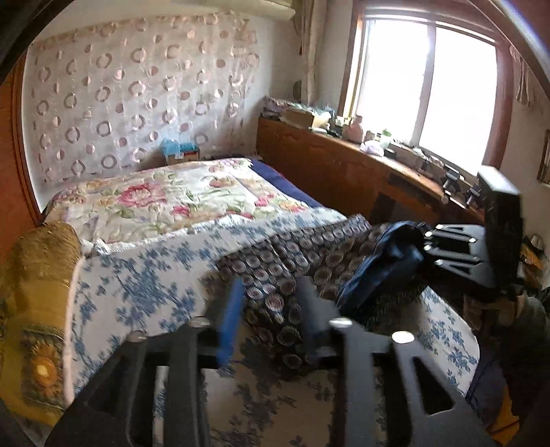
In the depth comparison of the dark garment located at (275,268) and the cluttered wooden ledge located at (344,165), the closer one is the dark garment.
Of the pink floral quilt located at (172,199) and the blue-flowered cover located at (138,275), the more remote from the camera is the pink floral quilt.
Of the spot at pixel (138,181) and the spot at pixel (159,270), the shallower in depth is the spot at pixel (159,270).
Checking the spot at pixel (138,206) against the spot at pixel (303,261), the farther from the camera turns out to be the spot at pixel (138,206).
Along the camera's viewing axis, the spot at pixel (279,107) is one hundred seventy-nine centimetres out.
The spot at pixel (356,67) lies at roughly one hundred thirty-seven centimetres from the camera.
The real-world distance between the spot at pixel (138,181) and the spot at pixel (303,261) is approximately one hundred twelve centimetres.
